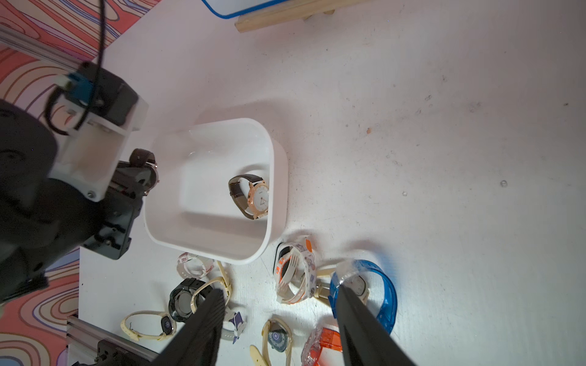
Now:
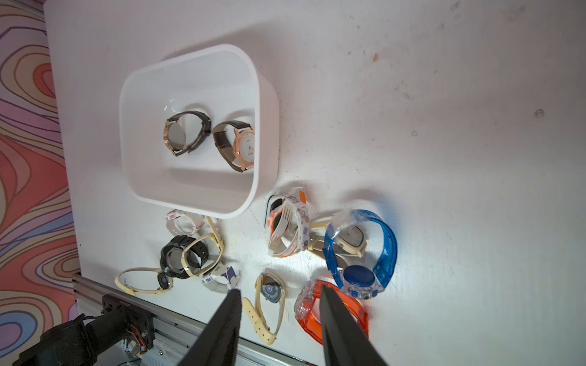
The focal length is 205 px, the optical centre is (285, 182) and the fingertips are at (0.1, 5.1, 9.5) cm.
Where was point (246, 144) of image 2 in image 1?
[259, 195]
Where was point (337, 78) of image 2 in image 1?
[337, 144]
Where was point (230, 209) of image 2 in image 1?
[243, 256]
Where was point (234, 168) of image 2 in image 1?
[247, 215]
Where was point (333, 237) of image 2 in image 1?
[338, 286]
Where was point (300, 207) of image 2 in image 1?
[307, 256]
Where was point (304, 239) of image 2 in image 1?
[311, 286]
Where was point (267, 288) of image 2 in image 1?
[274, 336]
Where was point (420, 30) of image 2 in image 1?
[402, 113]
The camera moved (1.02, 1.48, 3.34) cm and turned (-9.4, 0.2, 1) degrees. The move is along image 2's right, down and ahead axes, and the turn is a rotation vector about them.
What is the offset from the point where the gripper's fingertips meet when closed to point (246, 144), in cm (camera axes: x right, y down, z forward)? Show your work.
Same point in image 1: (259, 195)
Lens distortion: small, but non-square pixels can throw off triangulation
Depth by eye ≈ 24.6 cm
Right of the camera ≈ -4.7 cm
Down from the camera ≈ -4.3 cm
Offset = (right, down, depth) − fingertips = (-4.7, -4.3, 24.6) − (0.1, 5.1, 9.5) = (-4.8, -9.4, 15.1) cm
Between the fingers? no
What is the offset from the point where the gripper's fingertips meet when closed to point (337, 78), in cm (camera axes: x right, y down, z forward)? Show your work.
Same point in image 1: (337, 144)
Lens distortion: small, but non-square pixels can throw off triangulation
Depth by eye ≈ 21.9 cm
Right of the camera ≈ 5.5 cm
Down from the camera ≈ -10.4 cm
Offset = (right, down, depth) − fingertips = (5.5, -10.4, 21.9) − (0.1, 5.1, 9.5) = (5.4, -15.5, 12.4) cm
Between the fingers? no
